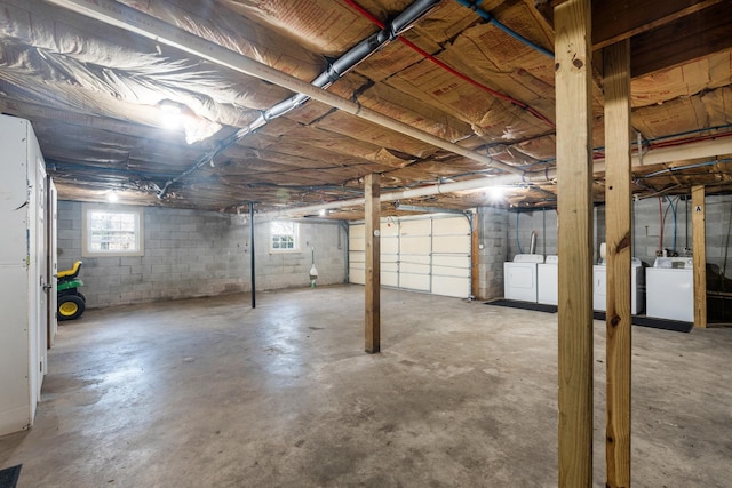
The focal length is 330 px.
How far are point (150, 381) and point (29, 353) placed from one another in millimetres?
1015

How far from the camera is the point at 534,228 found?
739 centimetres

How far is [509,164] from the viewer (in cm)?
334

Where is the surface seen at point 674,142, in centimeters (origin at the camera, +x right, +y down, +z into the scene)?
(248, -82, 262)

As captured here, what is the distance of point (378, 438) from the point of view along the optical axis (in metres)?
2.11

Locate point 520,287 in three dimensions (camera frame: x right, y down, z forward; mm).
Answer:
(3302, 926, 6941)

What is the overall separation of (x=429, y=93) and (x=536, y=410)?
238 centimetres

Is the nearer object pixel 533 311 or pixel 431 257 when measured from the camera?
pixel 533 311

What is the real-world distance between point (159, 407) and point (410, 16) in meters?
3.02

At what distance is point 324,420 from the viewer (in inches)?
91.4

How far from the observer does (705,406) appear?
2506 mm

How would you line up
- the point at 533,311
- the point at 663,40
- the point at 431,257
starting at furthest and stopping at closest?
the point at 431,257 → the point at 533,311 → the point at 663,40

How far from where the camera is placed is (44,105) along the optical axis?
6.35 feet

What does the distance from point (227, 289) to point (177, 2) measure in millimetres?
7684

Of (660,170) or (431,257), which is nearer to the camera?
(660,170)

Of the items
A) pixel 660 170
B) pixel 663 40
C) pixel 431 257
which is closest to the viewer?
pixel 663 40

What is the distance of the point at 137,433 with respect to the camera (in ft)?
7.13

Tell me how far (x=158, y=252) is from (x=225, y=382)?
5.23m

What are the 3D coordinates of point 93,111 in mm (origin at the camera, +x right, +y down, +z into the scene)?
(-1589, -773, 1897)

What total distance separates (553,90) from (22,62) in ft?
8.08

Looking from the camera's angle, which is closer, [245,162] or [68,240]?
[245,162]

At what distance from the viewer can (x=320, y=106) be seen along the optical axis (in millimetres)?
1902

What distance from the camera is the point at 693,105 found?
1.95 metres
